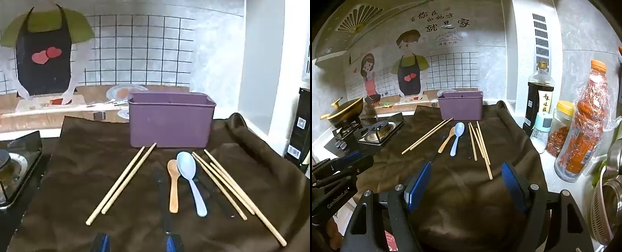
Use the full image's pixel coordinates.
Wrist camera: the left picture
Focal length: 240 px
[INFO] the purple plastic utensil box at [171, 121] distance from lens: 50.4 cm
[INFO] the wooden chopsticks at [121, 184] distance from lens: 38.6 cm
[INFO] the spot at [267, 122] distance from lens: 51.0 cm
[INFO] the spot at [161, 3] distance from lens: 56.4 cm
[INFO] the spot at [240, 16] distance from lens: 58.8 cm
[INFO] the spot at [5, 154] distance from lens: 40.4 cm
